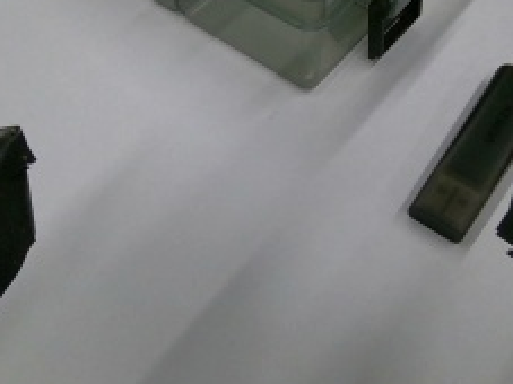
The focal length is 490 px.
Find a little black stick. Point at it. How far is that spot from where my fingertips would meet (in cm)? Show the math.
Where the fingertips would meet: pixel (276, 175), depth ≈ 11.4 cm
Little black stick: pixel (482, 150), depth ≈ 14.1 cm
Forward = object depth − fingertip depth = 14.1 − 11.4 = 2.7 cm
Right of the fingertips ≈ 6.2 cm
Down from the fingertips ≈ -0.5 cm
Straight-line distance = √(forward² + right² + down²) = √(2.7² + 6.2² + (-0.5)²) = 6.8 cm
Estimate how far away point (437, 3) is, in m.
0.185
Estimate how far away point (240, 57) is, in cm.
18.0
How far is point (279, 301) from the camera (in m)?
0.131
